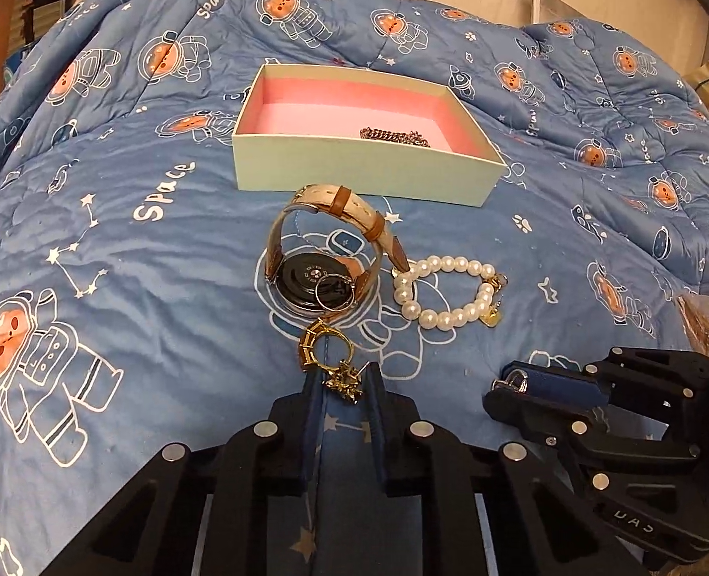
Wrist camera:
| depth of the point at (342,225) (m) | 0.193 |
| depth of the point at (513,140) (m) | 0.336 |
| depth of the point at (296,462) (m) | 0.068 |
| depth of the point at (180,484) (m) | 0.053 |
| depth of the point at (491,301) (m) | 0.170 |
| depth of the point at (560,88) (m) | 0.485 |
